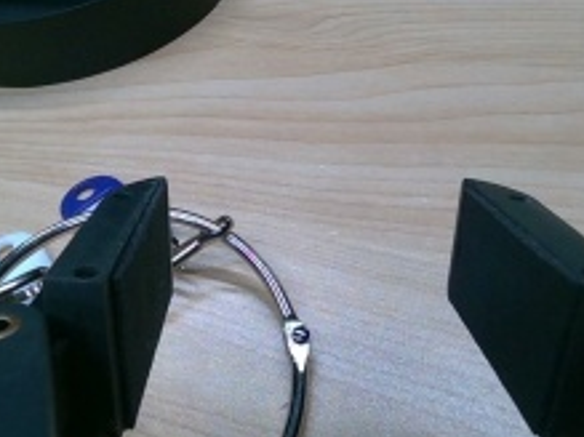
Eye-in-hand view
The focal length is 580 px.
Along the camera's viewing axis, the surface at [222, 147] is 19.5 cm out.
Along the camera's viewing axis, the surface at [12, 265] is 14.0 cm out.
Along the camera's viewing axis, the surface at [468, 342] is 14.1 cm out.
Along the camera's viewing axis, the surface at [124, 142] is 20.3 cm out.
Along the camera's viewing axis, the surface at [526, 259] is 8.2 cm out.
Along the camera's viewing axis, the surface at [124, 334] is 7.2 cm out.
